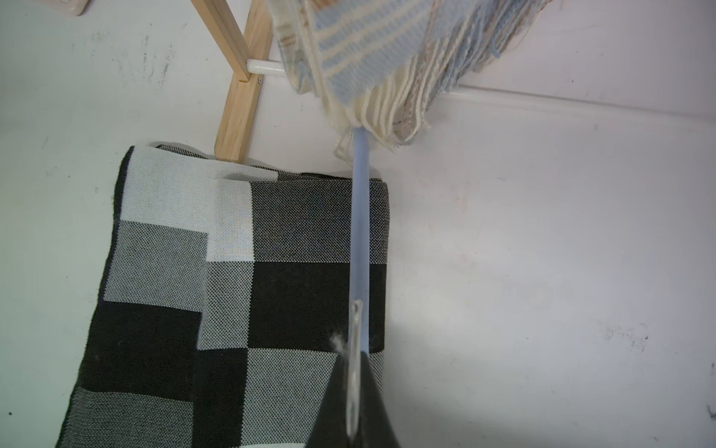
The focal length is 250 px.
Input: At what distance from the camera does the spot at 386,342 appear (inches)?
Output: 9.7 in
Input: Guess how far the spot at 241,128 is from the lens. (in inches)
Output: 10.9 in
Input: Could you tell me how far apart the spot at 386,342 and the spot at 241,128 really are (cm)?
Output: 26.2 cm
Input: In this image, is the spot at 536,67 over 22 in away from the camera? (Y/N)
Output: N
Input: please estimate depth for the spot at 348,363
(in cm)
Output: 8.6 cm
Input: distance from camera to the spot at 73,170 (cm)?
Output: 28.5 cm
